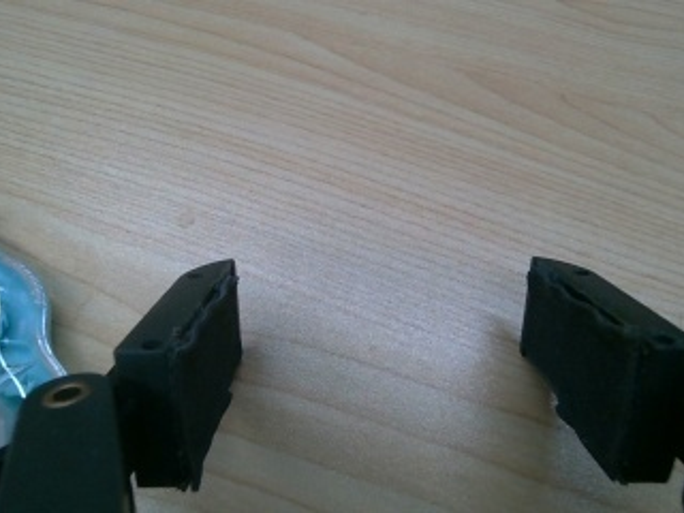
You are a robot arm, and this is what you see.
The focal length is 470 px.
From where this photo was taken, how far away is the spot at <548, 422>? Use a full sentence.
Measured from the camera, the spot at <548, 422> is 0.099 m away.
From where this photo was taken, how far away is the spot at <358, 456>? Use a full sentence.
Measured from the camera, the spot at <358, 456> is 0.096 m away.
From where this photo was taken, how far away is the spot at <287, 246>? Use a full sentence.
Measured from the camera, the spot at <287, 246> is 0.121 m away.
